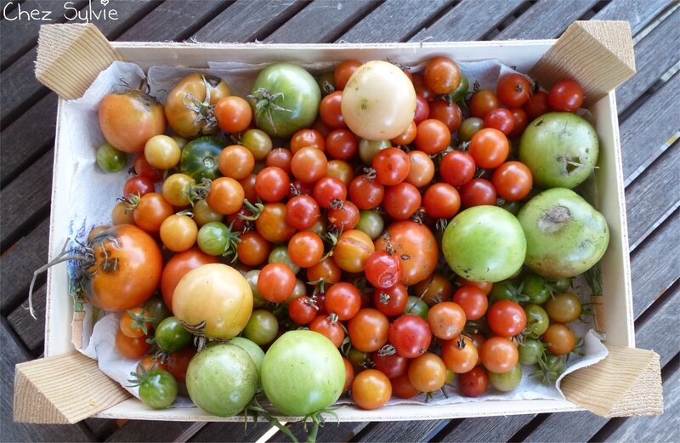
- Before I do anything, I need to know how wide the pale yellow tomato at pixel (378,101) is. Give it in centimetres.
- ~5.3 centimetres
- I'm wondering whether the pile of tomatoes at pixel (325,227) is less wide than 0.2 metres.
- no
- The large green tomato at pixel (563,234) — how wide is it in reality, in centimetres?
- ~6.3 centimetres
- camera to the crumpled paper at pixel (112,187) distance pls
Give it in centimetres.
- ~51.1 centimetres
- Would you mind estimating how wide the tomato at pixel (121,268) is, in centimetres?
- ~6.2 centimetres
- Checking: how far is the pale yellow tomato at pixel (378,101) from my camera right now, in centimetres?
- ~43.8 centimetres
